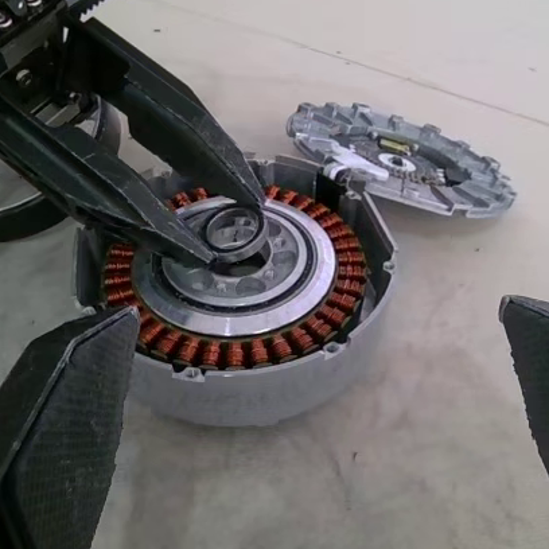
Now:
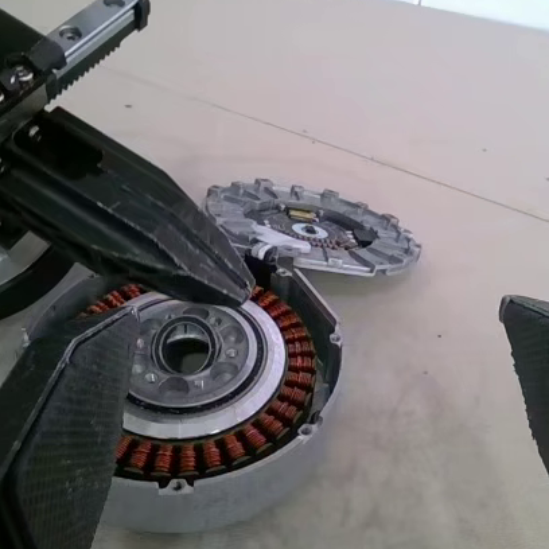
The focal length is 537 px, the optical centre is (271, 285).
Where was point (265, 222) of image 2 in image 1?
[351, 147]
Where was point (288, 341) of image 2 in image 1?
[341, 263]
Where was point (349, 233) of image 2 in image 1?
[440, 171]
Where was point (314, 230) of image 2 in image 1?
[401, 163]
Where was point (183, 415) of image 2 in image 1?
[217, 312]
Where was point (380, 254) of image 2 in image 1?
[465, 195]
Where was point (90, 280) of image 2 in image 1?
[167, 176]
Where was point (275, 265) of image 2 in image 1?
[345, 187]
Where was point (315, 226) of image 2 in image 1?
[404, 159]
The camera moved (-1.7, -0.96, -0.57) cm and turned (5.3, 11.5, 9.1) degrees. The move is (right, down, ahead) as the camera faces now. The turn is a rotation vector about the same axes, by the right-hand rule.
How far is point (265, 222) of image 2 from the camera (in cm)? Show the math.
In image 1: (351, 147)
Lens distortion: small
With the camera's turn undone = (351, 147) rotated by (-5.3, -11.5, -9.1) degrees = (224, 197)
Parallax in x = 224 − 265 = -41 px
Pixels from centre = 224 − 271 = -47 px
Depth = (focal length × move right − pixels from centre × move ahead) / parallax = (537 × (-1.7) − (-47) × (-0.57)) / (-41) = (-912.9 − 26.79) / (-41) = -939.69 / (-41) = 22.9 cm
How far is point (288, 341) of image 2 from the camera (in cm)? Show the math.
In image 1: (341, 263)
Lens distortion: small
With the camera's turn undone = (341, 263) rotated by (-5.3, -11.5, -9.1) degrees = (233, 310)
Parallax in x = 233 − 288 = -55 px
Pixels from centre = 233 − 271 = -38 px
Depth = (focal length × move right − pixels from centre × move ahead) / parallax = (537 × (-1.7) − (-38) × (-0.57)) / (-55) = (-912.9 − 21.66) / (-55) = -934.56 / (-55) = 17.0 cm
